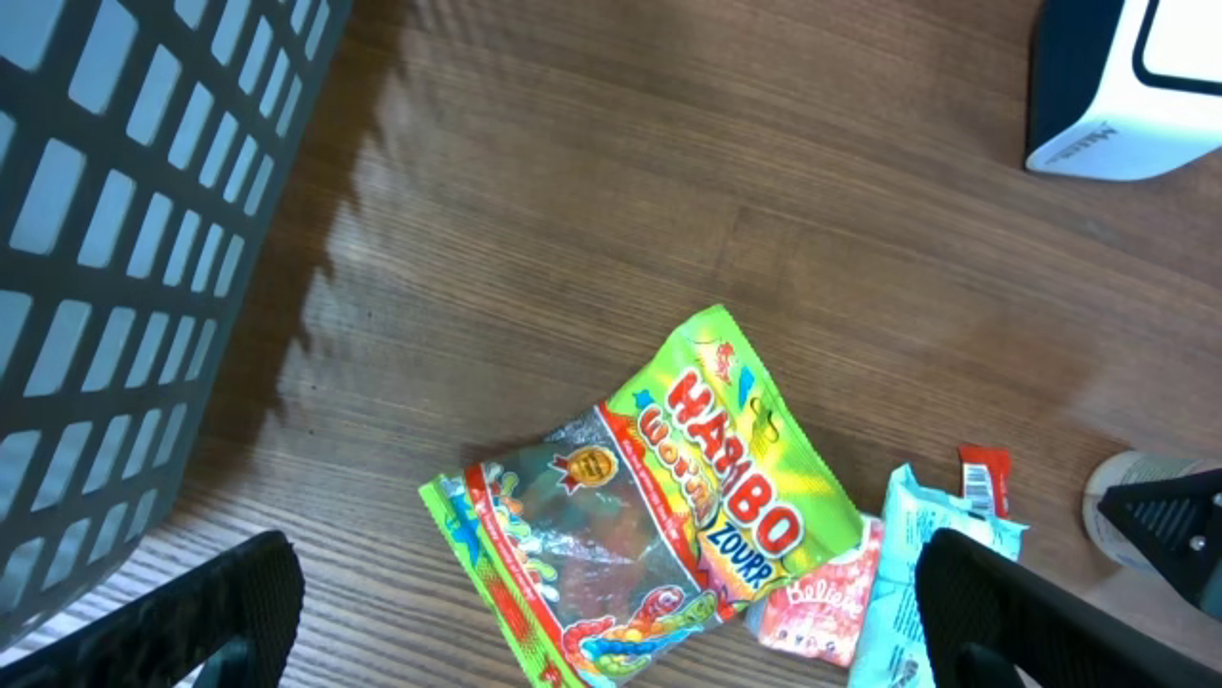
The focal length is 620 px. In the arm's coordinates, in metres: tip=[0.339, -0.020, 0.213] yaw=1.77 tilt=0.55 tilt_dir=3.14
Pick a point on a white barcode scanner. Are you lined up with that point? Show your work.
White barcode scanner: at (1127, 54)
Going straight down, the gripper lands at: (558, 447)
Gap right in the image ~ 0.273 m
Gap up in the image ~ 0.193 m
Image right, in the arm's axes = (cos(yaw), sin(yaw)) = (cos(1.77), sin(1.77)) = (-0.198, 0.980)
Image up, in the arm's axes = (-sin(yaw), cos(yaw)) = (-0.980, -0.198)
Move = gap right * image right + gap up * image up = 0.273 * (-0.198, 0.980) + 0.193 * (-0.980, -0.198) = (-0.243, 0.229) m
Target = tip + move = (0.339, -0.020) + (-0.243, 0.229) = (0.096, 0.209) m
Distance to move = sqrt((-0.243)**2 + 0.229**2) = 0.334 m
Lined up (within 0.02 m)? 0.334 >= 0.02, so no
